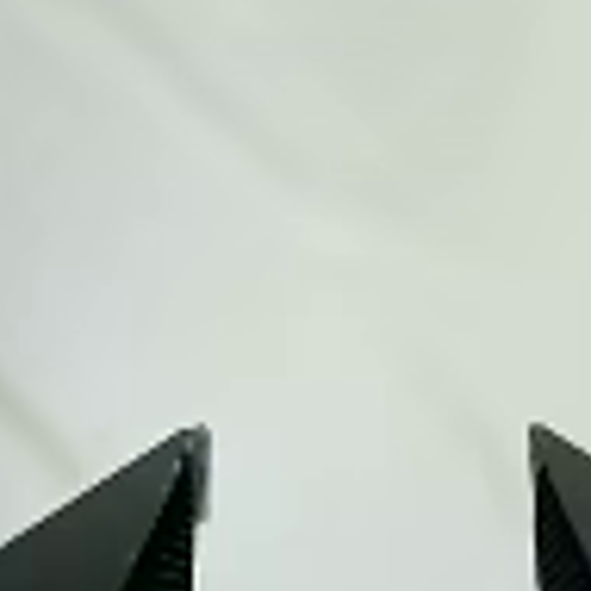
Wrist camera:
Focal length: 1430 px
### How far is pixel (581, 158) from me, looking through this camera? A rough figure will do.
31 cm

### How far is pixel (164, 401) from me, looking through this camera? A rough figure will do.
39 cm

### How far is pixel (569, 357) from me, looking through this camera? A rough figure will do.
33 cm

### How far is pixel (90, 513) from me, looking through this camera? A rough figure will do.
14 cm

### How far is pixel (258, 507) from me, looking through this camera? A rough figure will do.
39 cm

